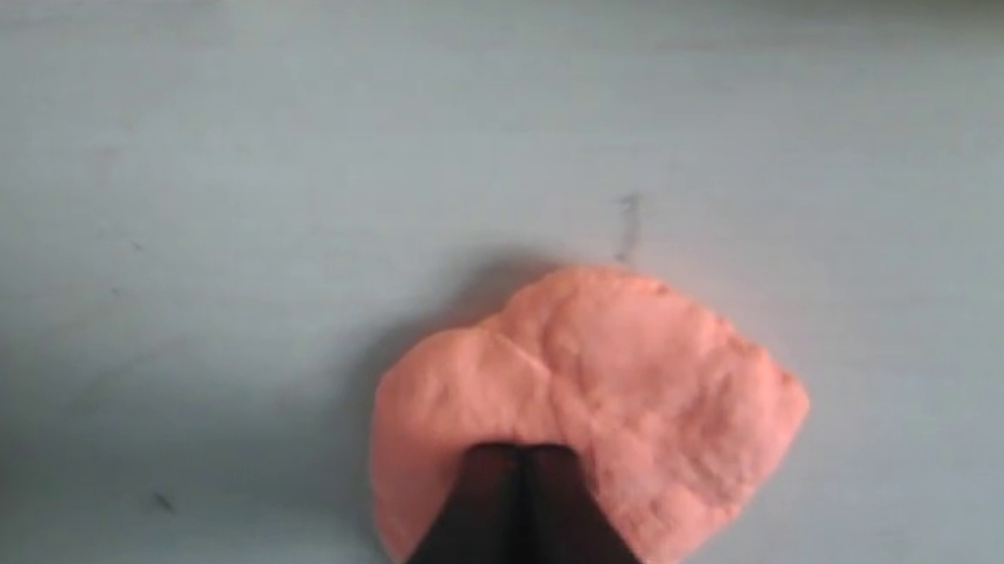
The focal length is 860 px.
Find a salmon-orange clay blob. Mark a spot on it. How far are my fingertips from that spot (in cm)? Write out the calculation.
Where the fingertips would meet: at (524, 511), depth ≈ 12.0 cm
Salmon-orange clay blob: at (598, 361), depth ≈ 11.2 cm
Ahead = object depth - fingertip depth = 11.2 - 12.0 = -0.8 cm
Right of the fingertips ≈ 0.9 cm
Down from the fingertips ≈ -2.2 cm
Distance = √(ahead² + right² + down²) = √((-0.8)² + 0.9² + (-2.2)²) = 2.5 cm
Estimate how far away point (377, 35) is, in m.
0.112
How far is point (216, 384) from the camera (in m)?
0.131
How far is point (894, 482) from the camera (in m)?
0.120
